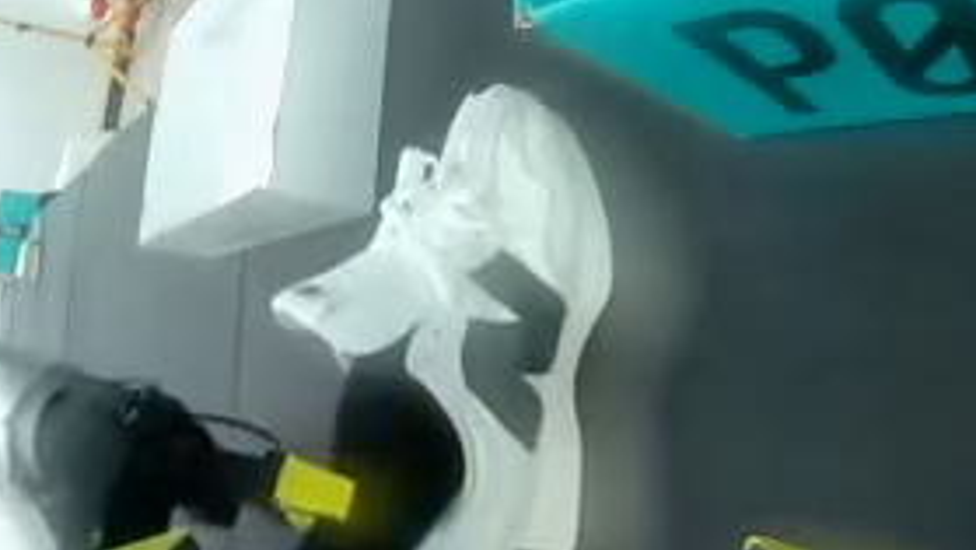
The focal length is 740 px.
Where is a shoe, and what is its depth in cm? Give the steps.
Position in the image: (484, 264)
Opposite edges: (399, 175), (580, 519)
Span in pixels = sqrt((580 - 399)^2 + (519 - 175)^2) = 389 px
True span ≈ 22.6 cm
Distance from the camera = focal length * true span / span in pixels = 740 * 22.6 / 389 = 43.0 cm
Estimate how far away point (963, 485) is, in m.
0.255
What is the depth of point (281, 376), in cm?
71.6
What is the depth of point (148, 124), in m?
1.249
